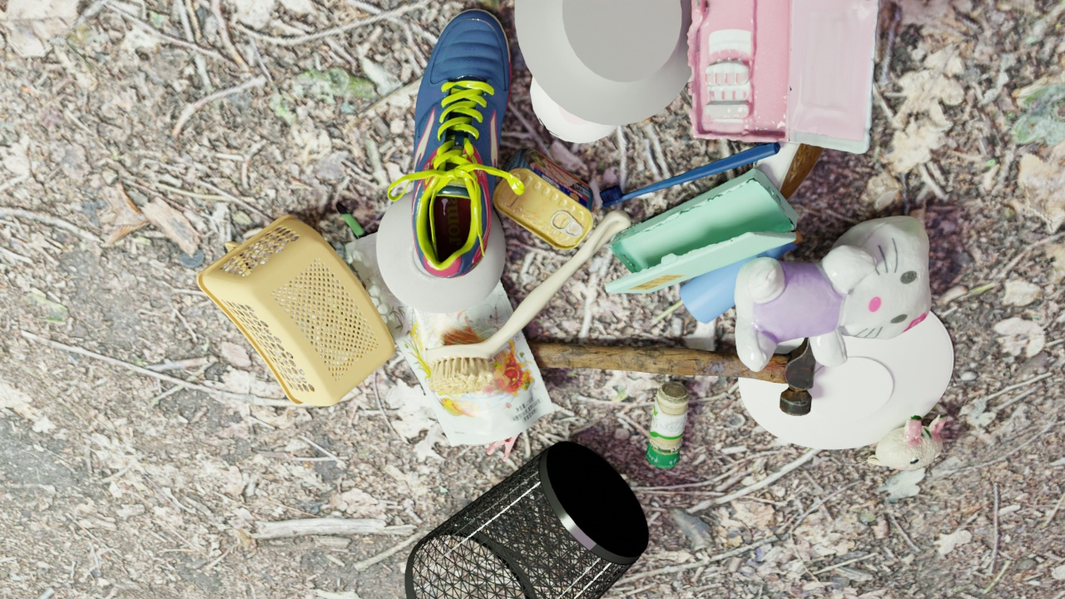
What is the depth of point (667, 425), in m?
0.886
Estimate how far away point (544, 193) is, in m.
0.726
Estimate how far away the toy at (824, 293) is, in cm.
73.9
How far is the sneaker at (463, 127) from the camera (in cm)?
67.6
